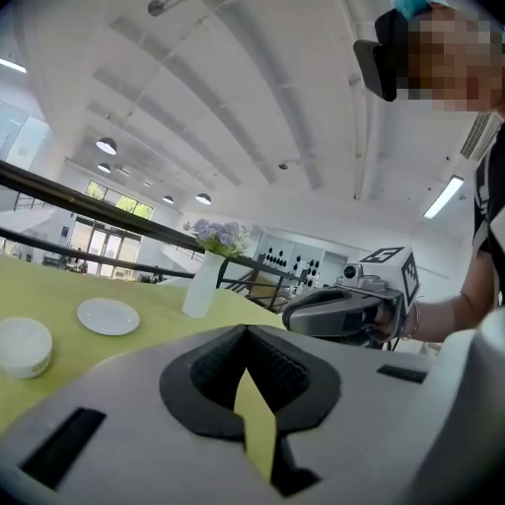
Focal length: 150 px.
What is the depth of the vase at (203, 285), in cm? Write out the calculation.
True span ≈ 8.6 cm
Edge pixels: (191, 281), (215, 289)
Apparent span = √((215 - 191)² + (289 - 281)²) = 25 px
Distance from the camera = focal length · true span / apparent span = 150 · 8.6 / 25 = 51.6 cm
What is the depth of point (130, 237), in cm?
483.0
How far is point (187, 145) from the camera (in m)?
3.69
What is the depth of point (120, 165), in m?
4.04
